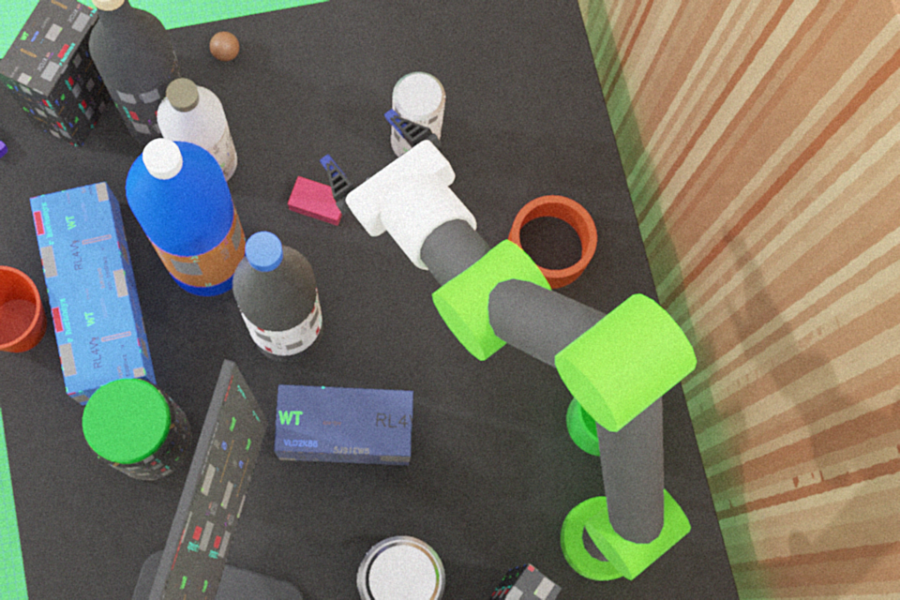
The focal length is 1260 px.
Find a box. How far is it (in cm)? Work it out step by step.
Location: (91, 289)
Edge pixels: (50, 302), (135, 285)
Size in the image = √((135 - 50)² + (302 - 285)²) = 87 px
Actual size ≈ 8.5 cm
Depth = focal length × actual size / size in the image = 1260 × 8.5 / 87 = 123.1 cm
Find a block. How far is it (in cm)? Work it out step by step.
Location: (314, 201)
Edge pixels: (312, 217), (323, 185)
Size in the image = √((323 - 312)² + (217 - 185)²) = 34 px
Actual size ≈ 3.7 cm
Depth = focal length × actual size / size in the image = 1260 × 3.7 / 34 = 137.1 cm
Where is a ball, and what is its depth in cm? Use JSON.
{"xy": [224, 46], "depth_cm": 138.9}
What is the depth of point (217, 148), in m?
1.291
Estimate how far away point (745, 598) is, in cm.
141.1
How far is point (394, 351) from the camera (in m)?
1.349
